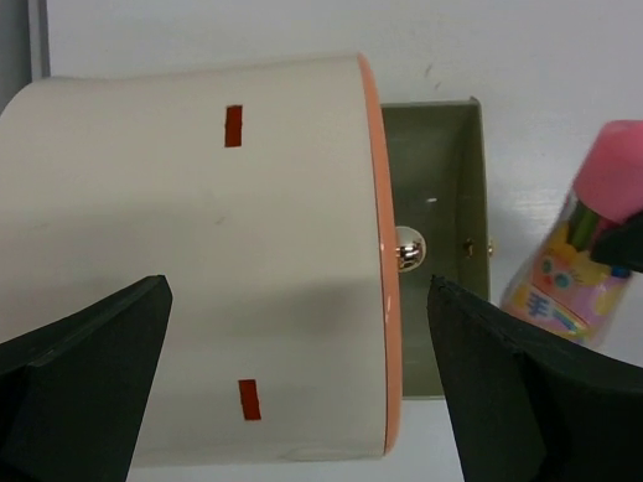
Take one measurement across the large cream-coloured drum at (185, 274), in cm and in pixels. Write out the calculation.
Actual size ~ 17.9 cm
Endpoints: (175, 74), (196, 463)
Size in the image = sqrt((196 - 175)**2 + (463 - 74)**2) = 390 px
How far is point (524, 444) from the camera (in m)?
0.082
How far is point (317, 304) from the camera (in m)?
0.190
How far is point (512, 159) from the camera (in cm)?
44.4
